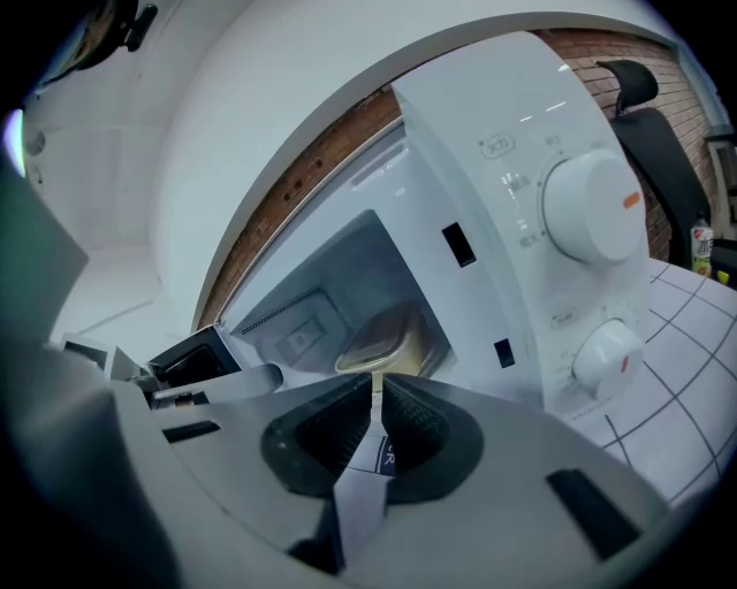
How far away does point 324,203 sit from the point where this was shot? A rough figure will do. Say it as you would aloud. one hundred four millimetres
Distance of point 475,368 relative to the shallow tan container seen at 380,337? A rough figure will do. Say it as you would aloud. one hundred thirty-three millimetres
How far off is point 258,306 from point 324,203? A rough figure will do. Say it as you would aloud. one hundred thirty-six millimetres
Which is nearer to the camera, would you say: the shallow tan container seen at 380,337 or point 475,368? point 475,368
